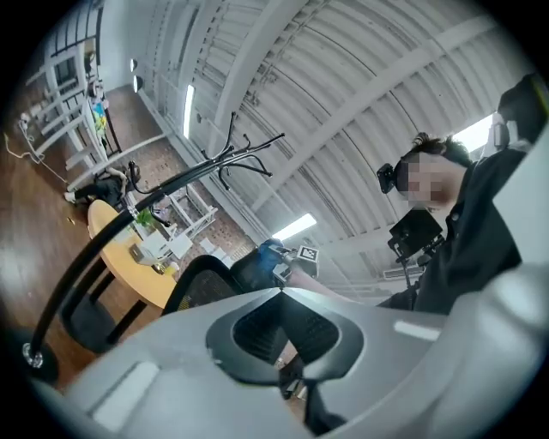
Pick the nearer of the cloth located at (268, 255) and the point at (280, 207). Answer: The cloth located at (268, 255).
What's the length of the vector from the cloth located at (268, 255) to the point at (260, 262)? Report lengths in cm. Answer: About 3.9cm.
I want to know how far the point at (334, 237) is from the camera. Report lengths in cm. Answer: About 247.9cm.
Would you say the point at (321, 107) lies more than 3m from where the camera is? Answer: No.
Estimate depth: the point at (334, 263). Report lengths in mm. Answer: About 2756mm.
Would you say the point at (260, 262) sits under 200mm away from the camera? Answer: No.
